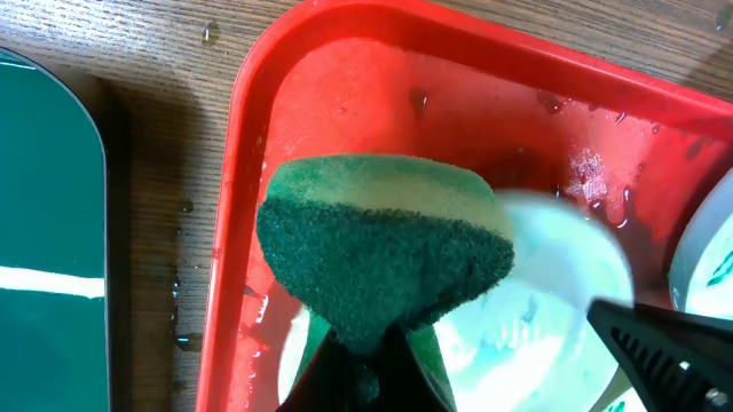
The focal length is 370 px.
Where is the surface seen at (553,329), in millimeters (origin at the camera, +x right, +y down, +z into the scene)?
(107, 70, 211)

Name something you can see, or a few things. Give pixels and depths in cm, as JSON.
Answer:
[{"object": "wooden table", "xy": [183, 327], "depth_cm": 17.0}, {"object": "green sponge", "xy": [384, 258], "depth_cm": 7.0}]

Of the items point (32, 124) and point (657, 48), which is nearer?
point (32, 124)

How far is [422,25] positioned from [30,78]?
13.3 centimetres

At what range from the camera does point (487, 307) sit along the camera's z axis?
19.4cm

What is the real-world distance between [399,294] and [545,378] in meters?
0.202

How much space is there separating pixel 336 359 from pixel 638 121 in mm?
189

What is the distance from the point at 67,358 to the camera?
161 mm

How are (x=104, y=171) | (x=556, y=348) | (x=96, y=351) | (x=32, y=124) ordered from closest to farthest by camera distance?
(x=104, y=171)
(x=32, y=124)
(x=96, y=351)
(x=556, y=348)

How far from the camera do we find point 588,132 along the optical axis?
0.574ft

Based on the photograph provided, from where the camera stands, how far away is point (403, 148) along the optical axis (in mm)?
159

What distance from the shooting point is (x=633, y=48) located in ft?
0.551

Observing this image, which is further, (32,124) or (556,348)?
(556,348)

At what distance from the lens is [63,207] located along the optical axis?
0.453 ft

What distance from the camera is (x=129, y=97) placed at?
0.433 ft

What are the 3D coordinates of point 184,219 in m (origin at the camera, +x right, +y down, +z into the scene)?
(-0.075, 0.005, 0.152)

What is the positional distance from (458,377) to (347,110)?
0.159 meters

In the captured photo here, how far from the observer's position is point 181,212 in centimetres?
15.1
